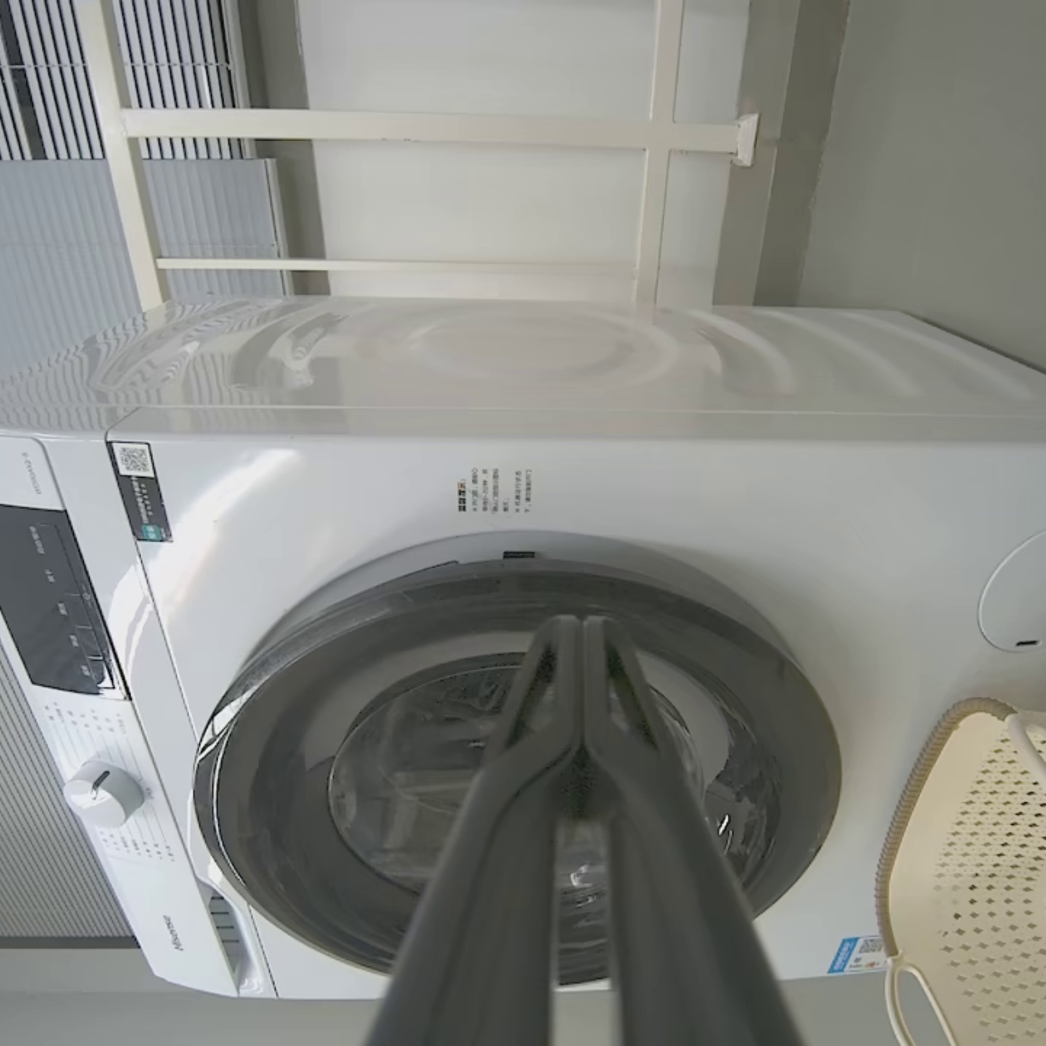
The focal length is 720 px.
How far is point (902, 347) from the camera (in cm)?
57.5
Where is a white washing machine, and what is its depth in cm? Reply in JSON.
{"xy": [286, 499], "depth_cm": 42.1}
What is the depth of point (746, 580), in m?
0.454
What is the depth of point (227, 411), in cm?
43.5
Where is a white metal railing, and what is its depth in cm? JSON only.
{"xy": [660, 135], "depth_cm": 93.7}
